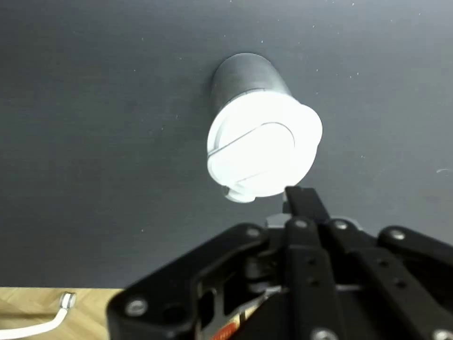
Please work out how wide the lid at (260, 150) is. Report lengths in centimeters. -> 8.6cm
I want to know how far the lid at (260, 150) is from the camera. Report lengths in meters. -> 0.266m
